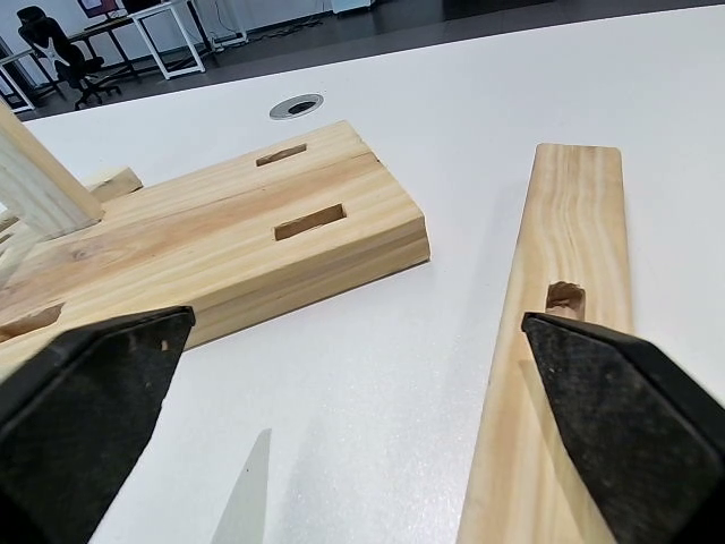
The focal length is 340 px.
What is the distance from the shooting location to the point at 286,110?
13.99 inches

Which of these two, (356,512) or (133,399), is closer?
(133,399)

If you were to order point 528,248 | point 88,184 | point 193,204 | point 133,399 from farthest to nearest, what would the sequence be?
1. point 88,184
2. point 193,204
3. point 528,248
4. point 133,399

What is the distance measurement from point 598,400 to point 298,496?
87 millimetres

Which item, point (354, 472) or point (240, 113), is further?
point (240, 113)

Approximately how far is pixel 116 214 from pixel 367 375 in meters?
0.197

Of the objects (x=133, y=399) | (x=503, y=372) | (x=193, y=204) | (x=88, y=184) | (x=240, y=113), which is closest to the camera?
(x=133, y=399)

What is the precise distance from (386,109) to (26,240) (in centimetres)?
28.4

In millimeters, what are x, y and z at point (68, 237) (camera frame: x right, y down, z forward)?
(-181, -35, 214)

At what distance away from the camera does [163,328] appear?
0.278 feet

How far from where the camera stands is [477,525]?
0.076 metres

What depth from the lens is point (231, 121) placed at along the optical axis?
14.54 inches

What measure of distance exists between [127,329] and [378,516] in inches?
3.25

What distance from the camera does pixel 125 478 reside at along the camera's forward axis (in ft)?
0.228

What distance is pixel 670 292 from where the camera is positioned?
0.408 feet

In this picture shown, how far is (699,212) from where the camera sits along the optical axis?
147 mm

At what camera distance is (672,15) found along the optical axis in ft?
1.013

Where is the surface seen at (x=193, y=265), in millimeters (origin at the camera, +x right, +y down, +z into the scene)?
(-78, -13, 161)

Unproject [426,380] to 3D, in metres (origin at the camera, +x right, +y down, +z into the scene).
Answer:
(0.024, 0.031, 0.124)

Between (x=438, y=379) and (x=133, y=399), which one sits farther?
(x=438, y=379)

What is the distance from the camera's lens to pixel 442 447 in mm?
108

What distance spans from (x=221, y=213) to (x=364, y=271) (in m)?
0.091

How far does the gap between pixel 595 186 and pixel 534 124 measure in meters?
0.110
